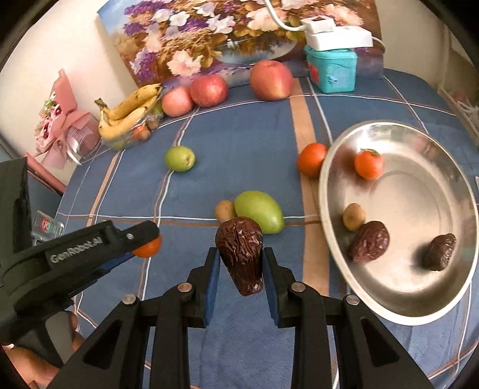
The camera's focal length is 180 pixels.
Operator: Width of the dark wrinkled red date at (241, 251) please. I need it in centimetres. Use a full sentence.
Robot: Measured across, the dark wrinkled red date at (241, 251) comes to 2.7 cm.
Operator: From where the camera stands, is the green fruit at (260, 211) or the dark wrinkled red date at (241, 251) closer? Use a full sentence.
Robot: Between the green fruit at (260, 211) and the dark wrinkled red date at (241, 251), the one more in the foreground is the dark wrinkled red date.
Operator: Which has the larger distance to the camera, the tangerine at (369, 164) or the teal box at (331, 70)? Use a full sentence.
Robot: Between the tangerine at (369, 164) and the teal box at (331, 70), the one lying at greater depth is the teal box.
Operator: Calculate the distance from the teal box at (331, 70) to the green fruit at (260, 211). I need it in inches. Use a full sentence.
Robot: As the crow flies, the teal box at (331, 70) to the green fruit at (260, 211) is 10.2 in.
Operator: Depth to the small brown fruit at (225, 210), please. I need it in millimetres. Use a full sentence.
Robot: From the viewpoint of this photo, the small brown fruit at (225, 210) is 188 mm away.
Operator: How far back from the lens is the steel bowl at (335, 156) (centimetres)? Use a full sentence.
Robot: The depth of the steel bowl at (335, 156) is 16.4 cm.
